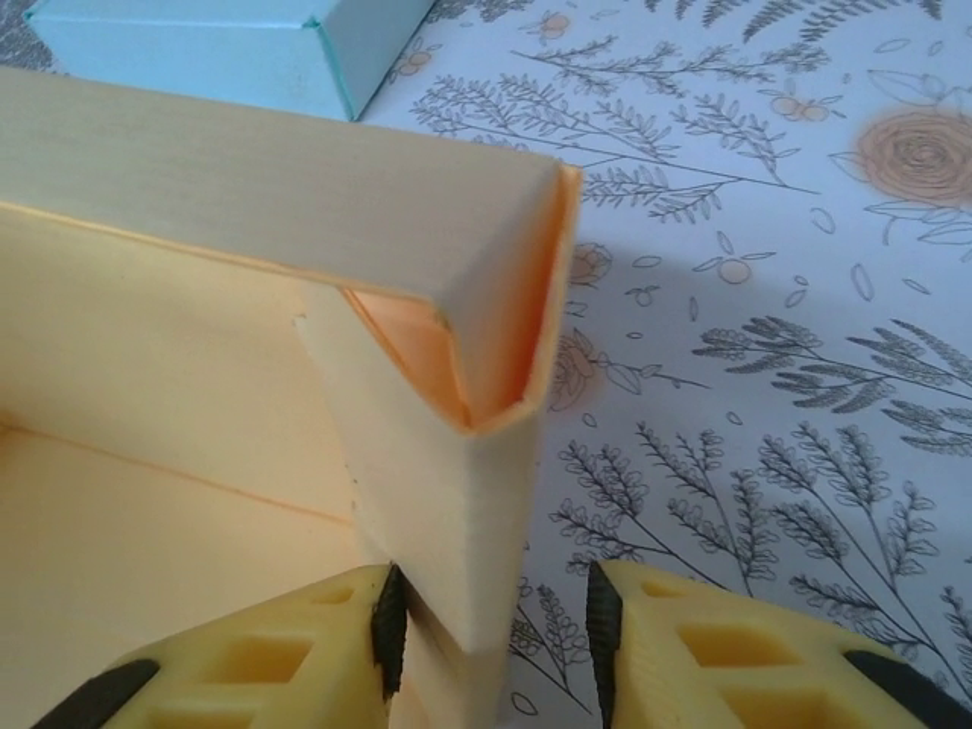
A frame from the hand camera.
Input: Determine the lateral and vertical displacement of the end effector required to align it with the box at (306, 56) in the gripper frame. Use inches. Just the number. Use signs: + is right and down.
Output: (-2.7, -3.3)
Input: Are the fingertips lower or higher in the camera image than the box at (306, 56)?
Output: Lower.
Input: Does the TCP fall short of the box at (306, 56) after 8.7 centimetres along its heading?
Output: Yes.
